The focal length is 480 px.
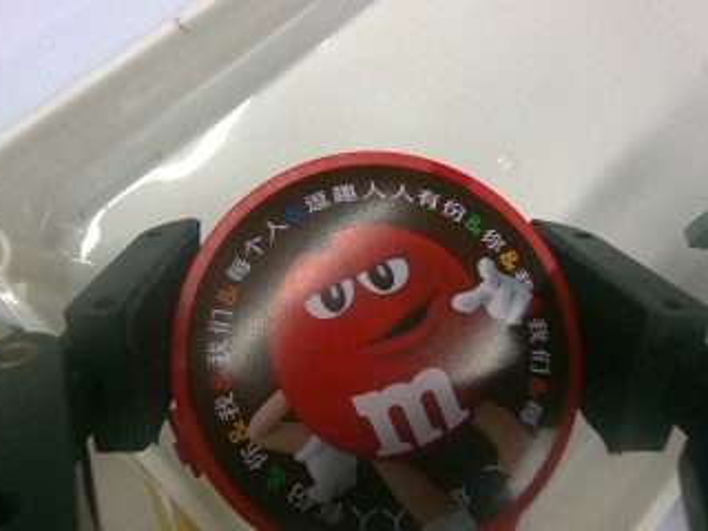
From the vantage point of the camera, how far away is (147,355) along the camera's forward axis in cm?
7.5

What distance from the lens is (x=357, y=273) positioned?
8.3cm

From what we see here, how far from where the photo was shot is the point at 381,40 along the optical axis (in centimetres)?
19.3

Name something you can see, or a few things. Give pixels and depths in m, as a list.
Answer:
- white plastic tray (138, 122): 0.164 m

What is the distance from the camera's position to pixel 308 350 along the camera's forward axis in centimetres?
8.0

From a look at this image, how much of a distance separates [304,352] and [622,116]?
0.642 ft

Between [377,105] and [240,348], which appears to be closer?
[240,348]

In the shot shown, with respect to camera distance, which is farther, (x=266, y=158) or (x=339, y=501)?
(x=266, y=158)

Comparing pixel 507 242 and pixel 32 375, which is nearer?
pixel 32 375

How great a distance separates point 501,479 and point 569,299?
33 millimetres

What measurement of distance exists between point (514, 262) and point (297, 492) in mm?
54

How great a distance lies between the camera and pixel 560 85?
207 millimetres

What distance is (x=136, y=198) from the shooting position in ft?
0.54

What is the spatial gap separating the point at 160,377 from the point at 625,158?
0.20m

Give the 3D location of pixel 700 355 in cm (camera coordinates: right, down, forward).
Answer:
(5.3, 1.4, 7.5)

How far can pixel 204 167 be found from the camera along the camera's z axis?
0.17 meters

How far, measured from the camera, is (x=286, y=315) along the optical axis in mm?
81

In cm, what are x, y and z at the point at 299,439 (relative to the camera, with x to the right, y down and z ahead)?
(-0.9, 2.9, 7.9)
